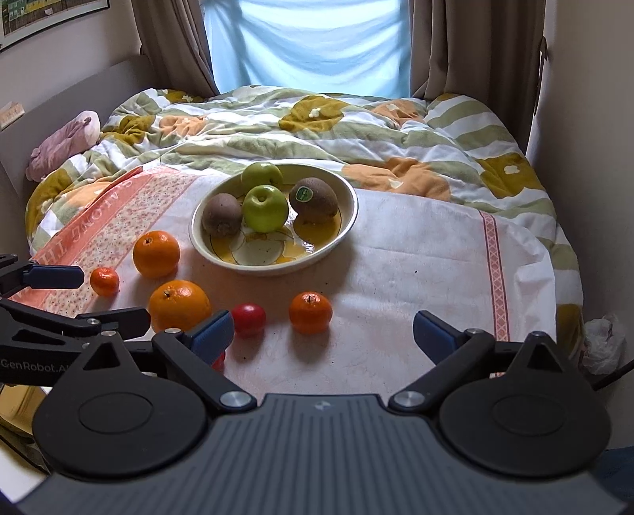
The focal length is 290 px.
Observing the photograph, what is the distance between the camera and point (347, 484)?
0.115 ft

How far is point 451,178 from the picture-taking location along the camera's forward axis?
69.6 cm

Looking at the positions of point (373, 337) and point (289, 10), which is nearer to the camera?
point (373, 337)

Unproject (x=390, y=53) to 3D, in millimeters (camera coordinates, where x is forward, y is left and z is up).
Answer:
(1240, -353, 959)

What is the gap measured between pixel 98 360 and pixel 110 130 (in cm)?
150.5

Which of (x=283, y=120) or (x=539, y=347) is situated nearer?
(x=539, y=347)

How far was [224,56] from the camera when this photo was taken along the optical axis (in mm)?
1440

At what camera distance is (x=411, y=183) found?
701mm

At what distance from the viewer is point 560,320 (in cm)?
39.9

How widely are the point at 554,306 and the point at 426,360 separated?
130 mm

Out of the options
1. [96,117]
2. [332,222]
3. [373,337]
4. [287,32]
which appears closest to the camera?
[373,337]

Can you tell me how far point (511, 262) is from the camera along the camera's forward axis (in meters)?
0.290

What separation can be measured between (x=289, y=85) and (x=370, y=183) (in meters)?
1.107

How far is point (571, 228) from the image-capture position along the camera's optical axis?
735 millimetres

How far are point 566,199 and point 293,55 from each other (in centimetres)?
146.5

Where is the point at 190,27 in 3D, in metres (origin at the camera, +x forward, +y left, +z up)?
(1.180, 0.718, 1.191)

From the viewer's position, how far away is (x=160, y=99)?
1.246m

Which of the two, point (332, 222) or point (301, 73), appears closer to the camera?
point (332, 222)

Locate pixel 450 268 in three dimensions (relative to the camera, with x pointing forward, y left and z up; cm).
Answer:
(29.8, -14.0, -2.7)

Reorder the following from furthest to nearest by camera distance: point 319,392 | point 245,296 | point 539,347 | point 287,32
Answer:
point 287,32
point 245,296
point 319,392
point 539,347

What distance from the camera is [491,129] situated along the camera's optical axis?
0.845 metres

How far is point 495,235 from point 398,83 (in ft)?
4.296

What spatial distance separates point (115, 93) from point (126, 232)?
1.359m
